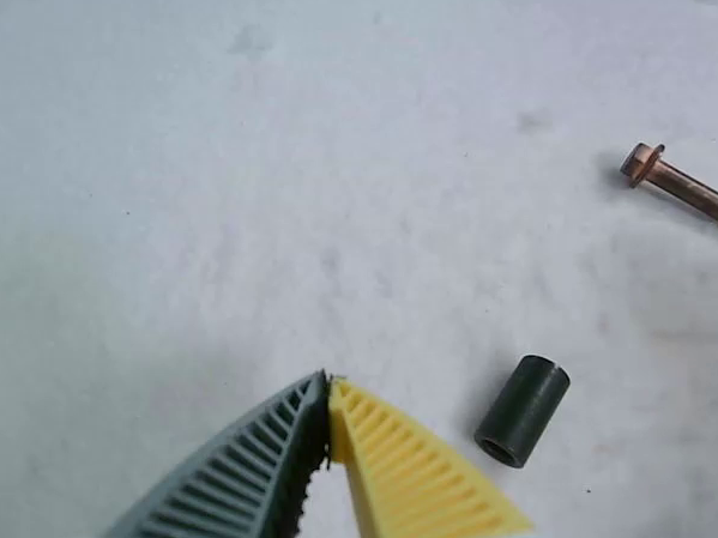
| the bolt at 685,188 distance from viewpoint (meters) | 0.209 |
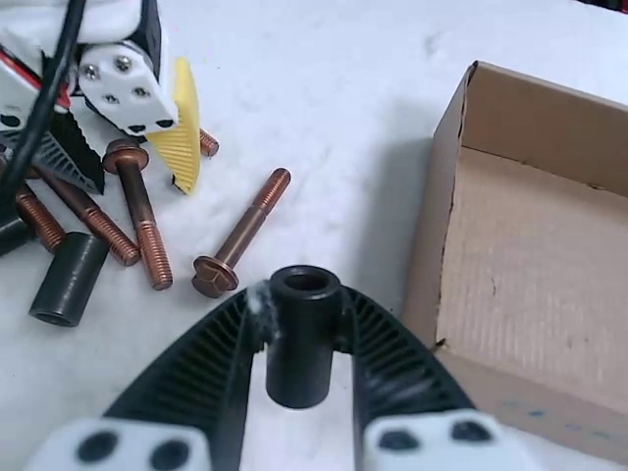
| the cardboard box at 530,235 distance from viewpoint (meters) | 0.234 |
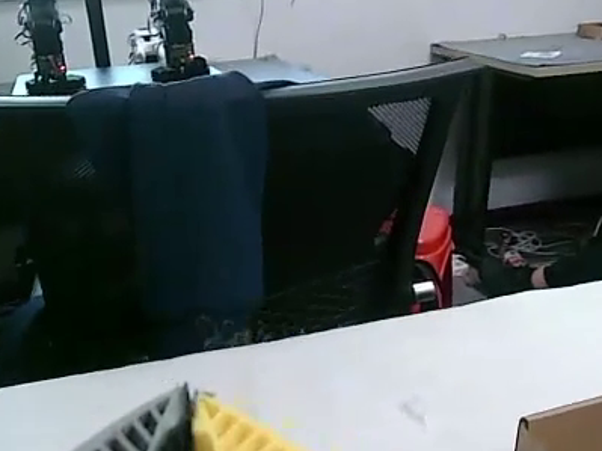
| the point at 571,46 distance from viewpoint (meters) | 2.501 |
